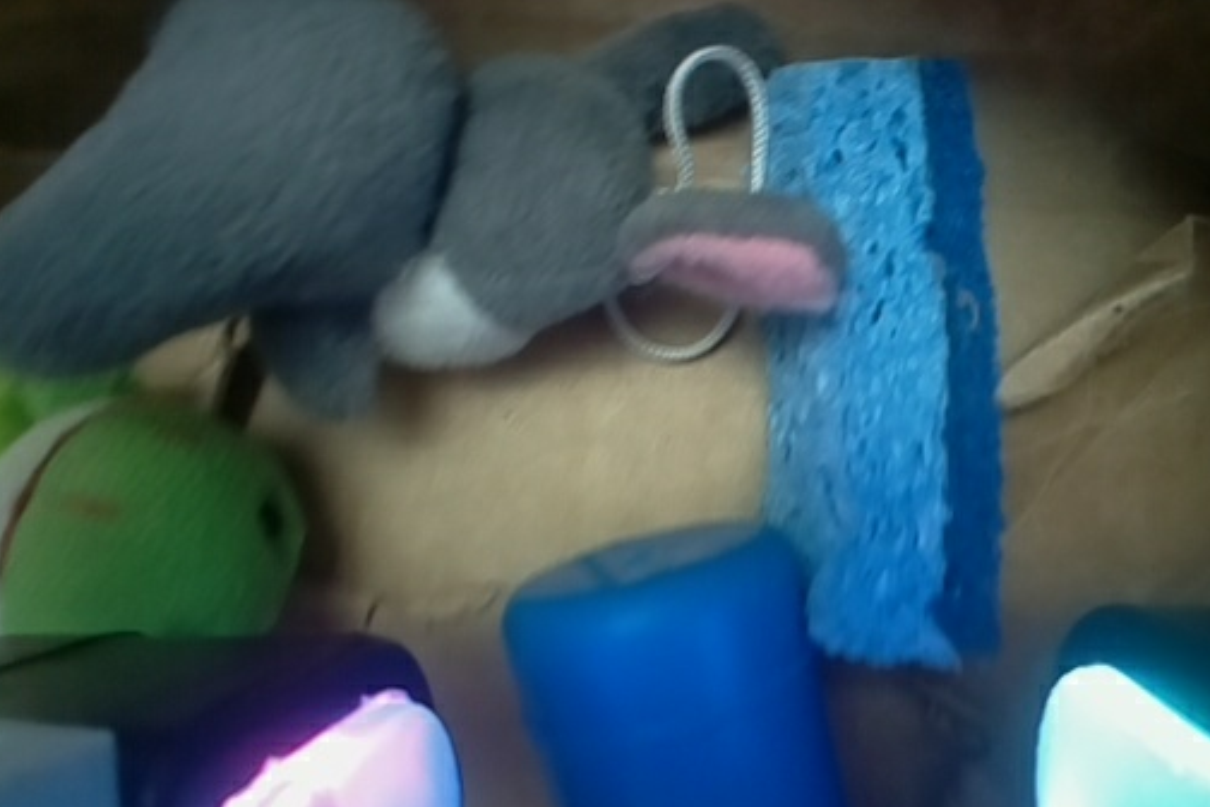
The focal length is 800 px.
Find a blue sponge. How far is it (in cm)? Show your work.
Position in the image: (882, 419)
Endpoints: (883, 61), (883, 664)
Size in pixels = 664 − 61 = 603 px
Actual size ≈ 6.4 cm
Distance = focal length × actual size / size in pixels = 800 × 6.4 / 603 = 8.5 cm
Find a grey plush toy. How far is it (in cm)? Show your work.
Position in the image: (301, 169)
Endpoints: (62, 160), (838, 244)
Size in pixels = √((838 − 62)² + (244 − 160)²) = 781 px
Actual size ≈ 6.8 cm
Distance = focal length × actual size / size in pixels = 800 × 6.8 / 781 = 7.0 cm
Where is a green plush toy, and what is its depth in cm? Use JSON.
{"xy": [135, 515], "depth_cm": 7.4}
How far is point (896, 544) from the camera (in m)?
0.079
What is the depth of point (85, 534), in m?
0.072
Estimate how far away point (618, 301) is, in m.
0.107
